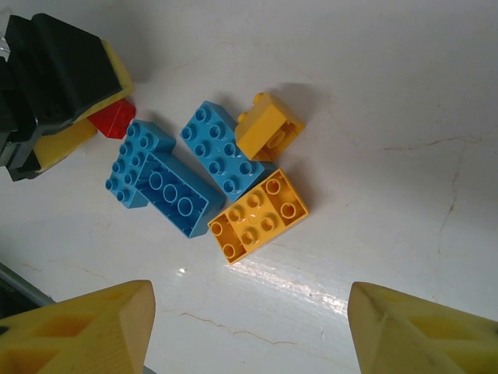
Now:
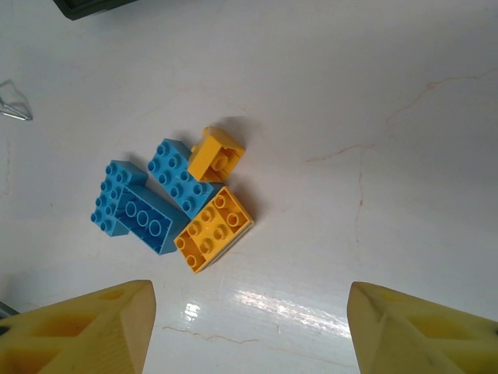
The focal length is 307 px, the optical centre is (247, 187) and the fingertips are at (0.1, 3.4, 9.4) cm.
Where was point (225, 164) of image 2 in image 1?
[280, 141]
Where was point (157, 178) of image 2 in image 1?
[192, 147]
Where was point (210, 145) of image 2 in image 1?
[271, 117]
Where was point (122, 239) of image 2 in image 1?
[141, 212]
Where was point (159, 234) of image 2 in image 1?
[189, 214]
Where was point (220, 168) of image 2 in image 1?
[274, 145]
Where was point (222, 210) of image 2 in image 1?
[274, 197]
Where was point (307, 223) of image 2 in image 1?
[376, 222]
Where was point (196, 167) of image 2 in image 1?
[249, 143]
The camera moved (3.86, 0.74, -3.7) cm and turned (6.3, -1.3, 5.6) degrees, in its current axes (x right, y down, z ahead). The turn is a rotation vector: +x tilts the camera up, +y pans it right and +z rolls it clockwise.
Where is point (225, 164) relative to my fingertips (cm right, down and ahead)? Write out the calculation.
Same point in image 1: (280, 141)
Lens distortion: small
Corrected for the turn = (280, 141) rotated by (-6.3, 1.3, -5.6) degrees = (284, 172)
Disparity in x = 284 − 225 = 59 px
Pixels from centre = 284 − 247 = 37 px
Depth = (focal length × move right − pixels from centre × move ahead) ÷ disparity = (307 × 3.86 − 37 × (-3.7)) ÷ 59 = (1185.02 − (-136.9)) ÷ 59 = 1321.92 ÷ 59 = 22.4 cm
Right of the camera = (x − centre x) × depth ÷ focal length = (225 − 247) × 22.4 ÷ 307 = -1.6 cm
Down from the camera = (y − centre y) × depth ÷ focal length = (164 − 187) × 22.4 ÷ 307 = -1.7 cm
From the fingertips = (right, down, depth) − fingertips = (-1.6, -1.7, 22.4) − (0.1, 3.4, 9.4) = (-1.7, -5.1, 13.0) cm
Would the fingertips close on that exact spot? no
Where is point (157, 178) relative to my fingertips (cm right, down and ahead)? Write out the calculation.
Same point in image 1: (192, 147)
Lens distortion: small
Corrected for the turn = (192, 147) rotated by (-6.3, 1.3, -5.6) degrees = (198, 186)
Disparity in x = 198 − 157 = 41 px
Pixels from centre = 198 − 247 = -49 px
Depth = (focal length × move right − pixels from centre × move ahead) ÷ disparity = (307 × 3.86 − (-49) × (-3.7)) ÷ 41 = (1185.02 − 181.3) ÷ 41 = 1003.72 ÷ 41 = 24.5 cm
Right of the camera = (x − centre x) × depth ÷ focal length = (157 − 247) × 24.5 ÷ 307 = -7.2 cm
Down from the camera = (y − centre y) × depth ÷ focal length = (178 − 187) × 24.5 ÷ 307 = -0.7 cm
From the fingertips = (right, down, depth) − fingertips = (-7.2, -0.7, 24.5) − (0.1, 3.4, 9.4) = (-7.3, -4.1, 15.1) cm
Would the fingertips close on that exact spot? no
